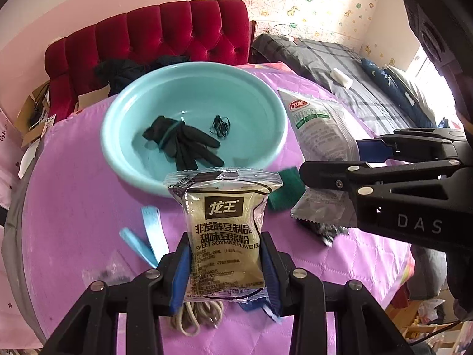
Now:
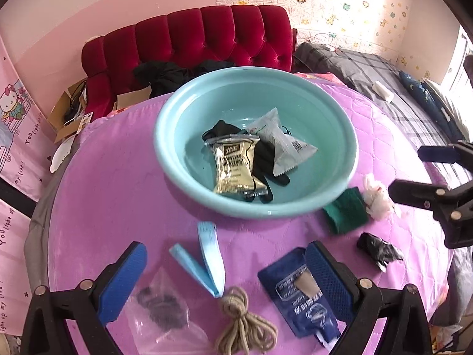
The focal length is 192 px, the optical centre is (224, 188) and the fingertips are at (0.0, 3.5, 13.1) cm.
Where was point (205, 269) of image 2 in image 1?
[150, 248]
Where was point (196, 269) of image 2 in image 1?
[141, 248]
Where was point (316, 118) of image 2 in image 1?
[253, 105]
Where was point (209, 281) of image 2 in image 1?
[152, 257]
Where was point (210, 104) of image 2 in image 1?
[155, 100]
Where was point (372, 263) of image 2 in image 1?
[315, 238]
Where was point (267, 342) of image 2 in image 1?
[215, 315]
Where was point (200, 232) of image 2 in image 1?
[143, 215]
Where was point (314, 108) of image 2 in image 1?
[252, 96]
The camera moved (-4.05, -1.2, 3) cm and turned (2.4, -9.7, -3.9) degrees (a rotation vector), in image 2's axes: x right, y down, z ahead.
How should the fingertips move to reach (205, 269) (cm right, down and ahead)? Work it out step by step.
Match in image 1: (150, 248)
Lens distortion: too large to triangulate
Estimated depth: about 22.1 cm
Right of the camera: about -2.3 cm
Down from the camera: about 10.1 cm
From the fingertips = (right, down, depth) - fingertips = (-2.3, 10.1, 22.1) - (0.0, 3.5, 13.1) = (-2.3, 6.6, 9.0) cm
Would the fingertips close on that exact spot? no
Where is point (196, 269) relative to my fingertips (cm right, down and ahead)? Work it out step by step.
Match in image 1: (141, 248)
Lens distortion: too large to triangulate
Estimated depth: about 20.3 cm
Right of the camera: about -3.2 cm
Down from the camera: about 9.2 cm
From the fingertips = (right, down, depth) - fingertips = (-3.2, 9.2, 20.3) - (0.0, 3.5, 13.1) = (-3.2, 5.7, 7.2) cm
Would the fingertips close on that exact spot? no
